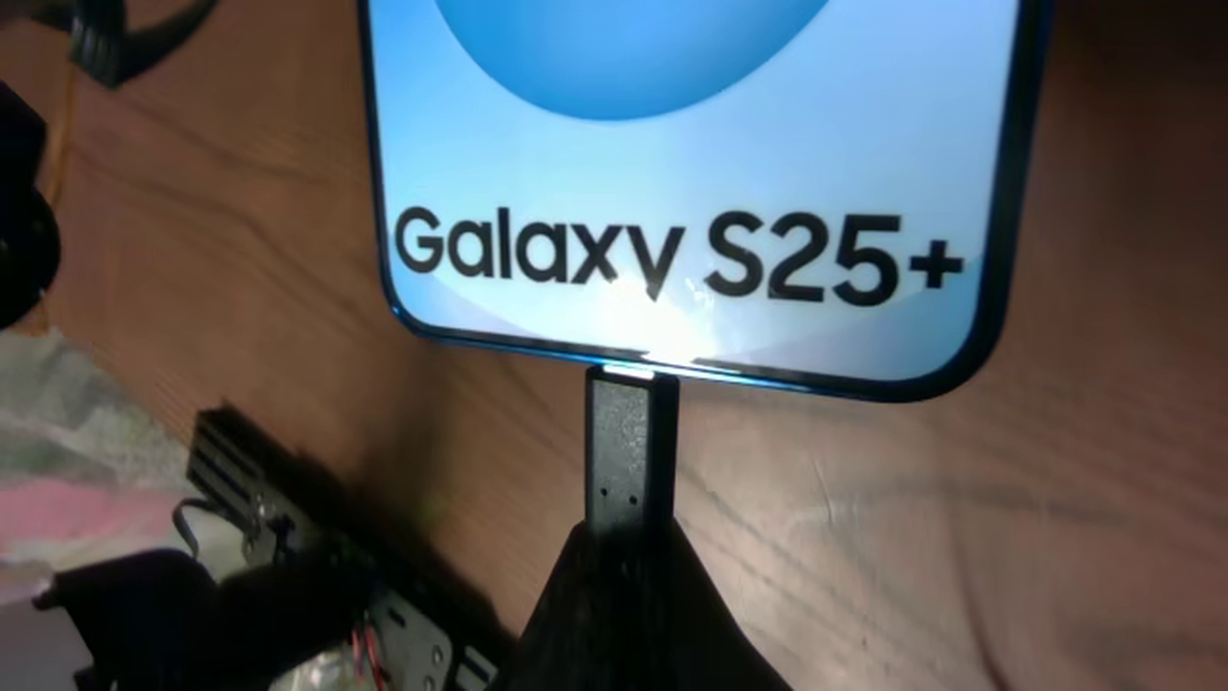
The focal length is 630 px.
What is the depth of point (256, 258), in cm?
46.7
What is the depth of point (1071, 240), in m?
0.213
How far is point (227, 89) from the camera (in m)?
0.472
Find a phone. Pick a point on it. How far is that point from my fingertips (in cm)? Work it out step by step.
Where the fingertips would meet: pixel (607, 571), depth ≈ 9.5 cm
Phone: pixel (701, 181), depth ≈ 6.3 cm
Ahead = object depth − fingertip depth = 6.3 − 9.5 = -3.2 cm
Right of the fingertips ≈ 1.0 cm
Down from the fingertips ≈ -5.1 cm
Total distance = √(ahead² + right² + down²) = √((-3.2)² + 1.0² + (-5.1)²) = 6.1 cm
